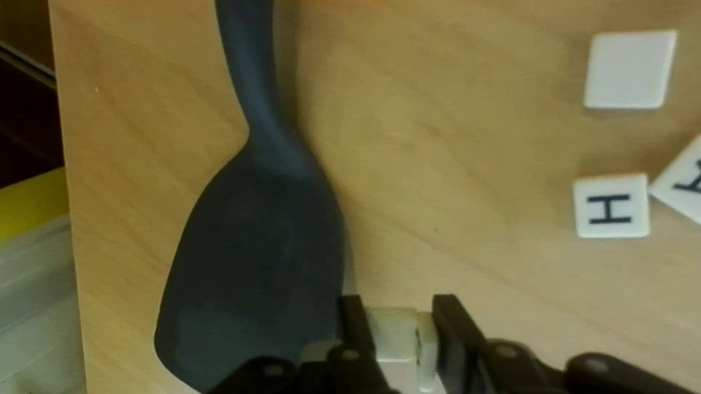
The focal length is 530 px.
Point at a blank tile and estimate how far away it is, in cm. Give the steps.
Pixel: (631, 70)
Edges: (630, 109), (631, 32)
Size in the image = √((631 - 630)² + (109 - 32)²) = 77 px
Real size ≈ 1.9 cm
Distance = focal length · real size / size in the image = 530 · 1.9 / 77 = 13.1 cm
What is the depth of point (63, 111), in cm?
29.1
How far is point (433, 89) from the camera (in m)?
0.173
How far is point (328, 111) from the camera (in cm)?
19.9
